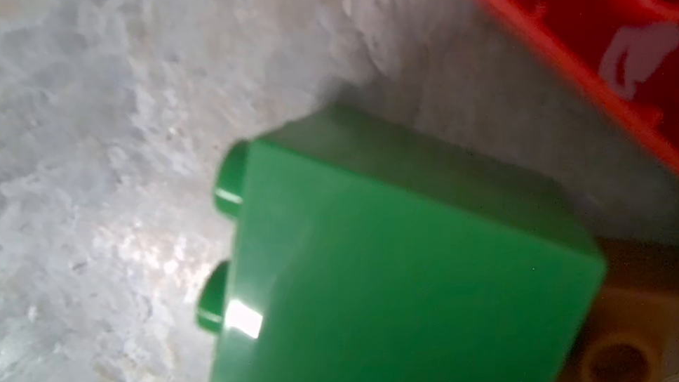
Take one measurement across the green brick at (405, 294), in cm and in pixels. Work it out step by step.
Real size ~ 3.8 cm
Endpoints: (235, 230), (566, 355)
Apparent size = sqrt((566 - 235)**2 + (355 - 230)**2) = 354 px
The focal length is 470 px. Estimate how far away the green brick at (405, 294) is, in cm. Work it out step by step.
Depth = focal length * real size / apparent size = 470 * 3.8 / 354 = 5.0 cm
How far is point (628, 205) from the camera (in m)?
0.076
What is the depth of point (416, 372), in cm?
5.5
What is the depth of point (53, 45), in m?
0.082
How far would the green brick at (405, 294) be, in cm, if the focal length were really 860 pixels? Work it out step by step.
Depth = focal length * real size / apparent size = 860 * 3.8 / 354 = 9.2 cm
